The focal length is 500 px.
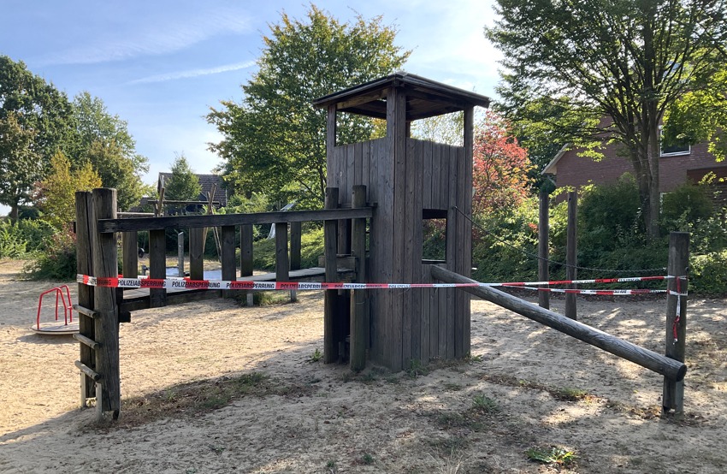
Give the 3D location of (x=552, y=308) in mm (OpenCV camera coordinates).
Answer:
(4112, 1550, 10789)

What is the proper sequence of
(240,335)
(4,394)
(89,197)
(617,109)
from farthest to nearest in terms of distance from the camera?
(617,109) → (240,335) → (4,394) → (89,197)

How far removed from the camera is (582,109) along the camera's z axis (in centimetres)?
1395

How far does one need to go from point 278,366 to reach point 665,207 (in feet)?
40.8

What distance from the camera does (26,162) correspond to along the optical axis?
37.4 metres

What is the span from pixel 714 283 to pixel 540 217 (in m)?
4.82

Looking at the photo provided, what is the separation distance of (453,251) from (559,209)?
11868 mm

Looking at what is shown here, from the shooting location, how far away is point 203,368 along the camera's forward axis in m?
6.47

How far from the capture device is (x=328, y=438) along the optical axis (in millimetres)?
4062

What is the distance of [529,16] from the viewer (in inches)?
518

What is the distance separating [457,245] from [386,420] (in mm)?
2784

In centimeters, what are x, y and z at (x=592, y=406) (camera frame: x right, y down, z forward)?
(222, 165, 483)

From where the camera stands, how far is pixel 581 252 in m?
13.7

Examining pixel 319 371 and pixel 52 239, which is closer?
pixel 319 371

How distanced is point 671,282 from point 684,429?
133 centimetres

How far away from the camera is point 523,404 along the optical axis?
489 centimetres

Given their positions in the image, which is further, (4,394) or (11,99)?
(11,99)

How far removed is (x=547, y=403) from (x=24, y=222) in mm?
32060

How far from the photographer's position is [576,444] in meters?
3.93

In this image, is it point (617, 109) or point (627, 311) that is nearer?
point (627, 311)

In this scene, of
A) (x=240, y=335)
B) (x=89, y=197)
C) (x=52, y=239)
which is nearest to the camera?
(x=89, y=197)

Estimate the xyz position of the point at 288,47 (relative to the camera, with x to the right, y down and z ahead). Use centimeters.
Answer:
(-264, -669, 1755)

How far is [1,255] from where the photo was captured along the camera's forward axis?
81.1 ft
